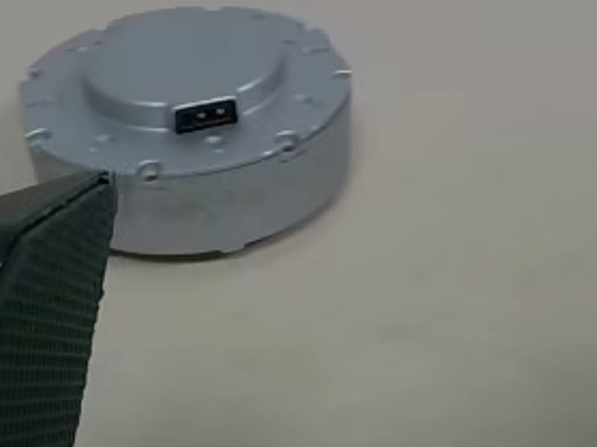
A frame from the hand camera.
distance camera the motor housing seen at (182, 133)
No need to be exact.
Approximately 21 centimetres

